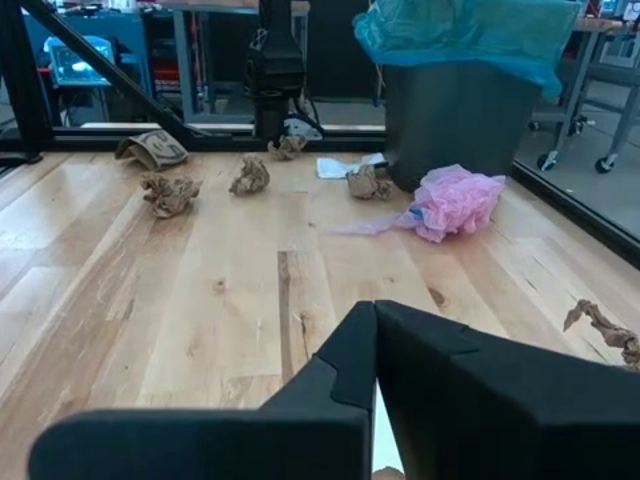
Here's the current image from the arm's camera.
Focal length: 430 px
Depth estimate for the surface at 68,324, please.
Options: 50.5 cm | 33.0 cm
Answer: 33.0 cm
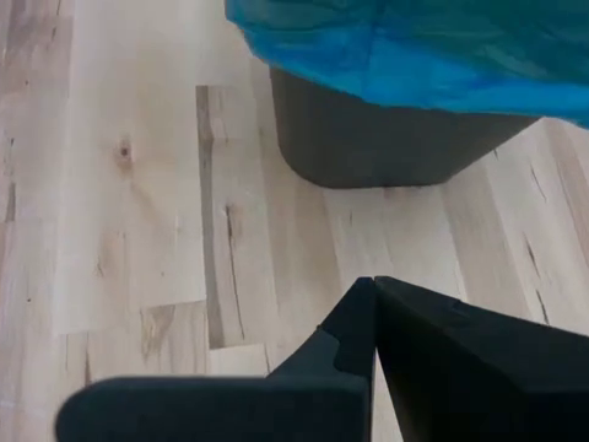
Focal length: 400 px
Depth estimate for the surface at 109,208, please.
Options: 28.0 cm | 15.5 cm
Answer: 28.0 cm
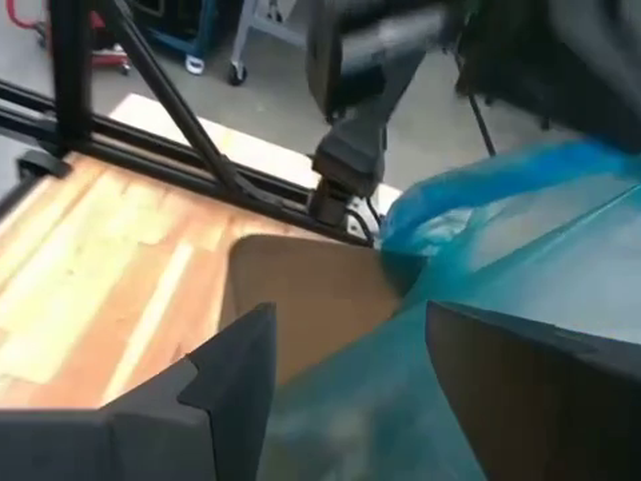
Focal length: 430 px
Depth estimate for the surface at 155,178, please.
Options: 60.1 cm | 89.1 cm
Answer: 60.1 cm
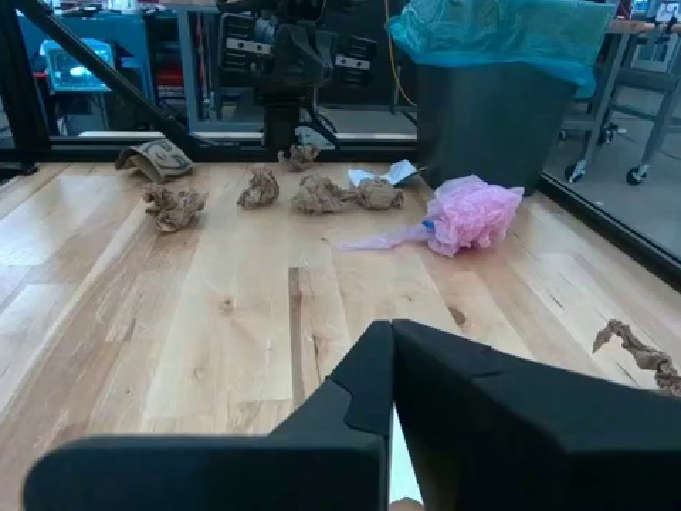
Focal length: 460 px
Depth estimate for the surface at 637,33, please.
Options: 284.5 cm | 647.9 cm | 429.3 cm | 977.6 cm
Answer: 284.5 cm
